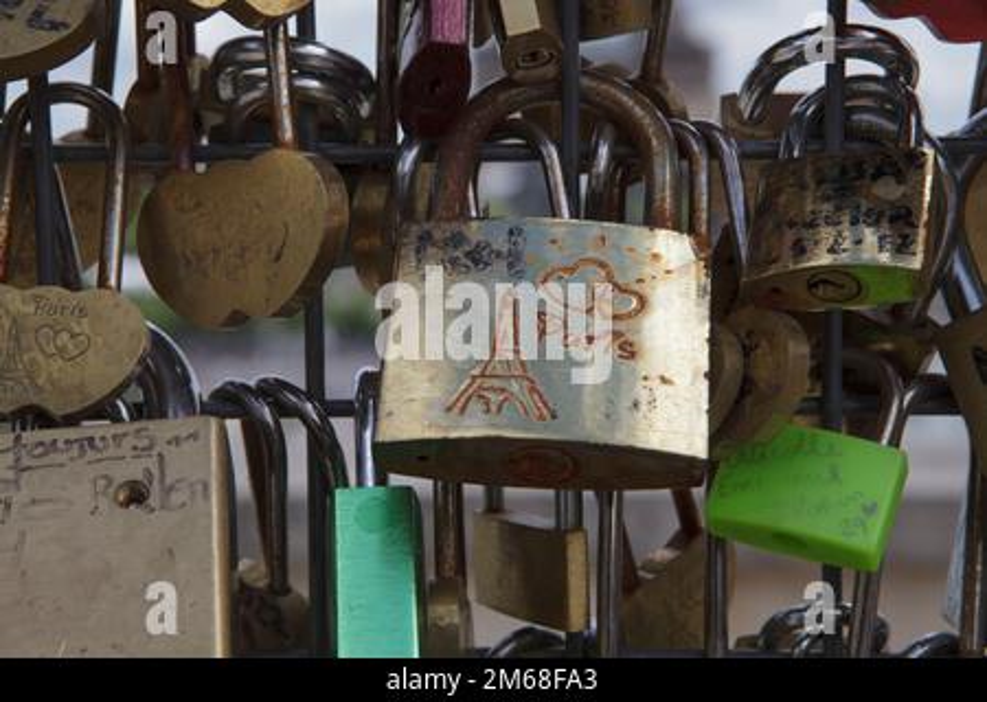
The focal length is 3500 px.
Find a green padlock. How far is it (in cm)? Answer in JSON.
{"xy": [376, 553], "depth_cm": 62.8}
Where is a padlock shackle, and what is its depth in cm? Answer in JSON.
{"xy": [549, 93], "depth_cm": 66.8}
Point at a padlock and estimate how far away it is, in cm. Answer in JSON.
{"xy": [542, 395], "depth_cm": 61.5}
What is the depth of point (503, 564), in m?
0.717
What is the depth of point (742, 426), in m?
0.661
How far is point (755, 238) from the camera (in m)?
0.670
